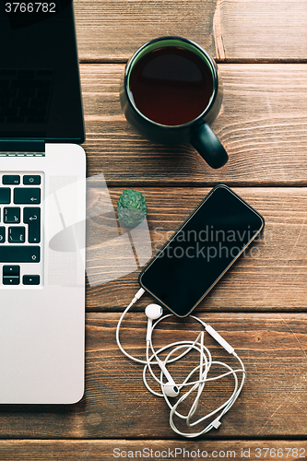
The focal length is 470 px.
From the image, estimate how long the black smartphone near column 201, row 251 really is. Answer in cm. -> It's about 13.9 centimetres long.
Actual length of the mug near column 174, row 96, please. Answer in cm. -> Roughly 13.3 centimetres at its longest.
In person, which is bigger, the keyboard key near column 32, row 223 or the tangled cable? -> The tangled cable, at its longest.
